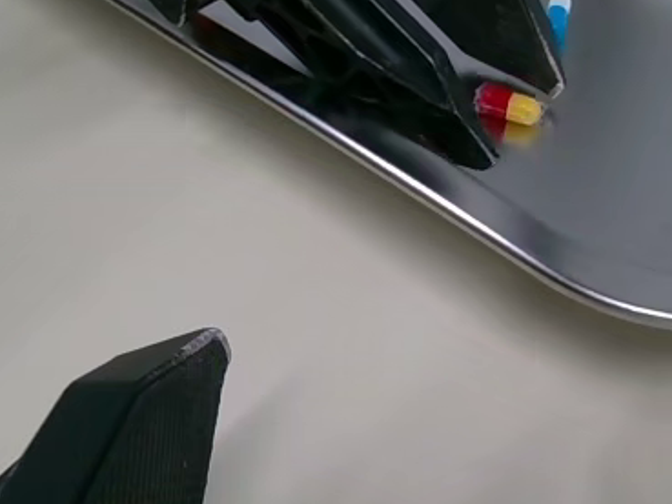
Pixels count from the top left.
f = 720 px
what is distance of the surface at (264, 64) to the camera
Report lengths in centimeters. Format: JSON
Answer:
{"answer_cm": 18.3}
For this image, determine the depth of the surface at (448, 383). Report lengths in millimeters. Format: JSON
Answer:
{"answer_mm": 146}
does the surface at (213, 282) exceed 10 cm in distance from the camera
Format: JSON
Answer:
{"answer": true}
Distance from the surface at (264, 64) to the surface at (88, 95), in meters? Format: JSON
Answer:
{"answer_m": 0.064}
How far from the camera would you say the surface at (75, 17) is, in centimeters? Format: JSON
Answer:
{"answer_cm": 24.3}
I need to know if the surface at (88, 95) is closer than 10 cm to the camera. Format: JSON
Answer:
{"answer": false}
